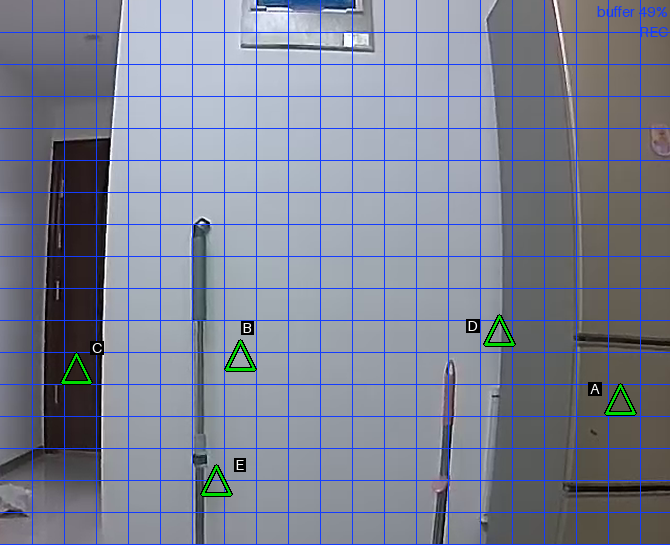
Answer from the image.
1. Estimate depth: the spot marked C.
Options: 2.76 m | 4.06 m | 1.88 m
4.06 m
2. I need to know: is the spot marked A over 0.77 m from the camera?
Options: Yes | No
Yes
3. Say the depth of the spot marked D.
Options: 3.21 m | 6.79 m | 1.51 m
1.51 m
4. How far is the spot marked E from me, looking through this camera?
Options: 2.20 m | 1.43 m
1.43 m
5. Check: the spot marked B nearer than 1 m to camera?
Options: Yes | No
No
